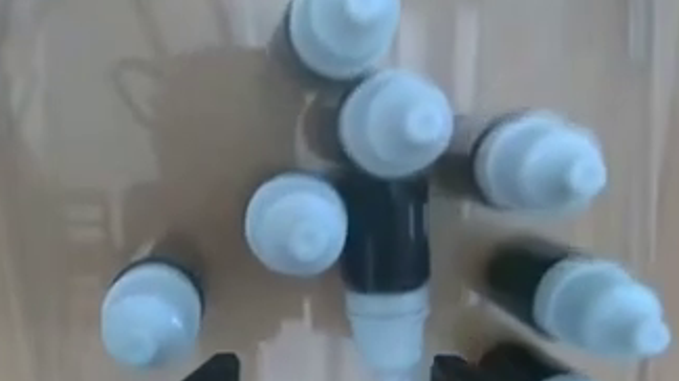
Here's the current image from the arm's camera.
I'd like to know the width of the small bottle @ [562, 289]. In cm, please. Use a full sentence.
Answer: The span of the small bottle @ [562, 289] from edge to edge is 1.6 cm.
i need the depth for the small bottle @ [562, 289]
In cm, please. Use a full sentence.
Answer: Relative to the camera, the small bottle @ [562, 289] sits at a depth of 12.7 cm.
